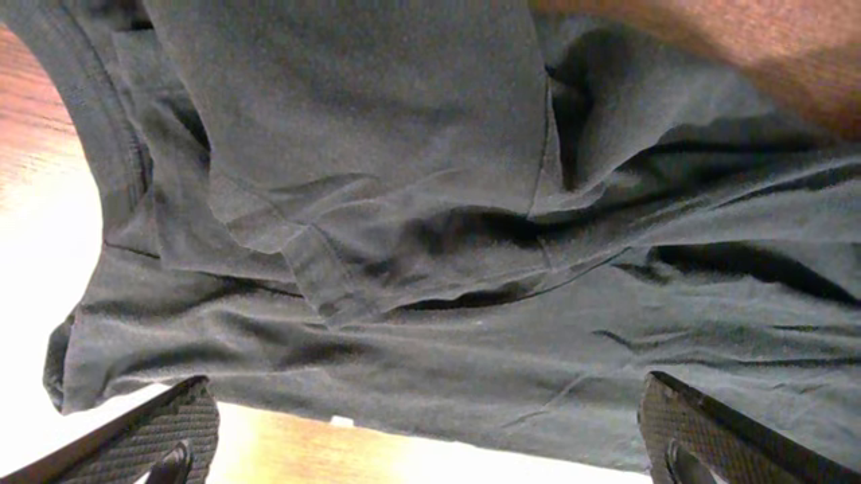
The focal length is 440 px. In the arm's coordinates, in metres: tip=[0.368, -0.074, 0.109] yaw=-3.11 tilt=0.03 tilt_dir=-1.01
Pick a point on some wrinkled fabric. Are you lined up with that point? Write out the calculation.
Wrinkled fabric: pixel (402, 202)
Spot straight below the gripper: (434, 224)
Offset right in the picture ≈ -0.013 m
Offset up in the picture ≈ 0.014 m
Picture right, in the arm's axes = (cos(yaw), sin(yaw)) = (cos(-3.11), sin(-3.11)) = (-1.000, -0.032)
Picture up, in the arm's axes = (-sin(yaw), cos(yaw)) = (0.032, -1.000)
Move = offset right × picture right + offset up × picture up = -0.013 × (-1.000, -0.032) + 0.014 × (0.032, -1.000) = (0.013, -0.014) m
New position = tip + move = (0.368, -0.074) + (0.013, -0.014) = (0.381, -0.088) m
Length of the move = √(0.013² + (-0.014)²) = 0.019 m
Lined up (within 0.02 m)? 0.019 < 0.02, so yes
